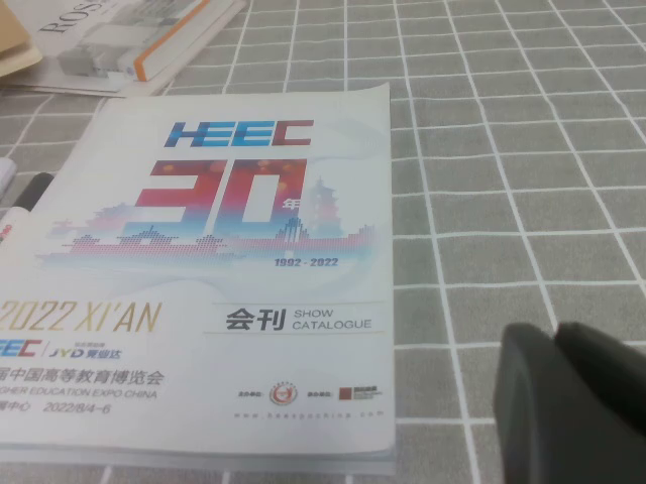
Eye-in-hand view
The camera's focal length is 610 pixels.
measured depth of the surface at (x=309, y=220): 13.5 in
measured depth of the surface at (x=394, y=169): 15.2 in
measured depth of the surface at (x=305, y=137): 16.1 in
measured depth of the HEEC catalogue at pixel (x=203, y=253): 12.9 in
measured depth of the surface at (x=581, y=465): 2.7 in
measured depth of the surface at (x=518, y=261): 12.4 in
